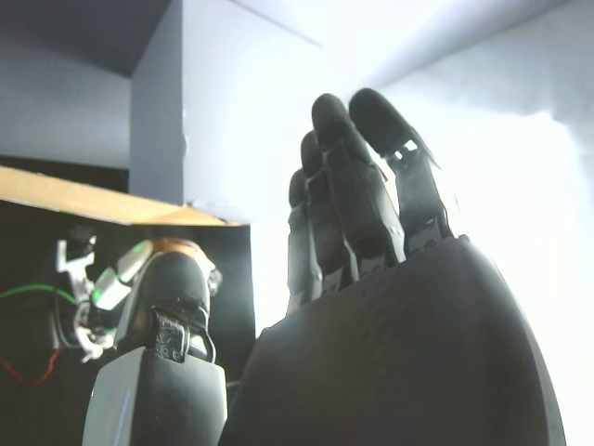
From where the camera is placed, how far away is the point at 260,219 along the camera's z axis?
0.826ft

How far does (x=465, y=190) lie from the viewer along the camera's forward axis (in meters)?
0.314

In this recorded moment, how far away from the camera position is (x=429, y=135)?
1.147 ft
